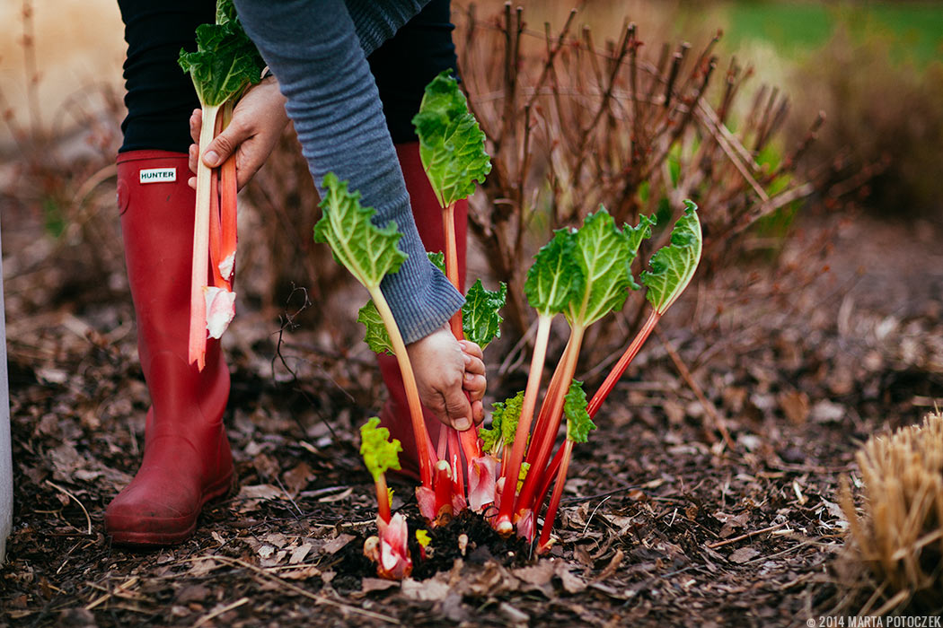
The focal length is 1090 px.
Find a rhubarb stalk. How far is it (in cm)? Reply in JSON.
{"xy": [371, 271], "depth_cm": 92.4}
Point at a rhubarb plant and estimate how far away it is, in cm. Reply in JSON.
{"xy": [450, 187], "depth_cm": 100.3}
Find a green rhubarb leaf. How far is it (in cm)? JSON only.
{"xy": [450, 141], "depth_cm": 98.5}
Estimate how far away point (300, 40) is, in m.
0.887
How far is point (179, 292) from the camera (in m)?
1.092
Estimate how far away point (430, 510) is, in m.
0.998
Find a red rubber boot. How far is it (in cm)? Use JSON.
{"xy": [164, 362], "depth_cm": 109.8}
